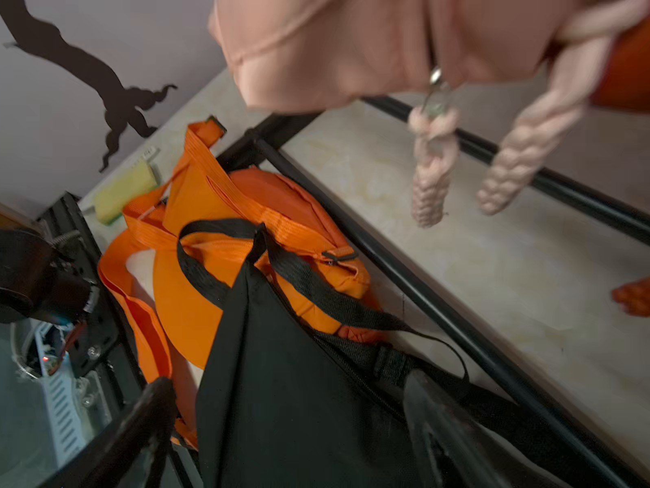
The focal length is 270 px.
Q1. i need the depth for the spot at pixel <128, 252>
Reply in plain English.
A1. Along the camera's viewing axis, the spot at pixel <128, 252> is 38.2 centimeters out.

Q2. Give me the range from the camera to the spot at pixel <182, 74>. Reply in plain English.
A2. Looking through the camera, the spot at pixel <182, 74> is about 59.2 centimeters away.

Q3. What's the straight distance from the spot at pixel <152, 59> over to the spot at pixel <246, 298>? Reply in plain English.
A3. In the real scene, the spot at pixel <152, 59> and the spot at pixel <246, 298> are separated by 57.9 centimeters, point to point.

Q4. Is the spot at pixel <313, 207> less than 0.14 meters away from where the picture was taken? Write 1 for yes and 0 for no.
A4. 0

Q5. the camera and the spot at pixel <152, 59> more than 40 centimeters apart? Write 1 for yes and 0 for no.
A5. 1

